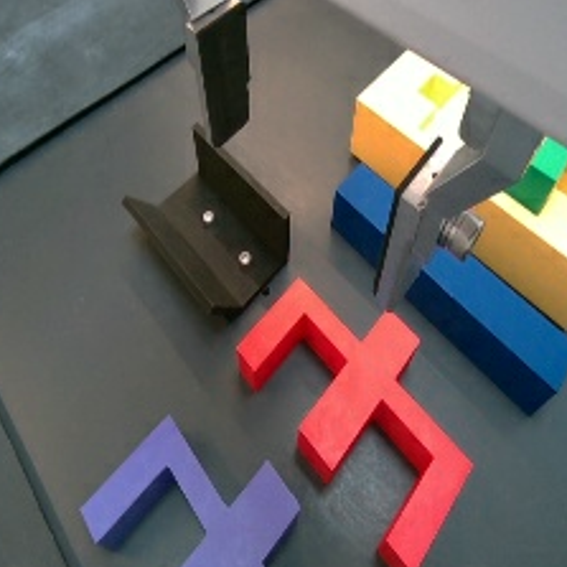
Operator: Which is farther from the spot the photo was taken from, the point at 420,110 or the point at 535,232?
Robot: point at 420,110
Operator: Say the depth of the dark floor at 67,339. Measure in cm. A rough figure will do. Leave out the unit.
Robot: 32
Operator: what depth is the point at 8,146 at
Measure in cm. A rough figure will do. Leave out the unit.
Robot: 40
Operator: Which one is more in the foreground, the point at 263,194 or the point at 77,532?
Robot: point at 77,532
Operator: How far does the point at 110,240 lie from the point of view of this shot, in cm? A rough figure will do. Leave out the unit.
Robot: 36
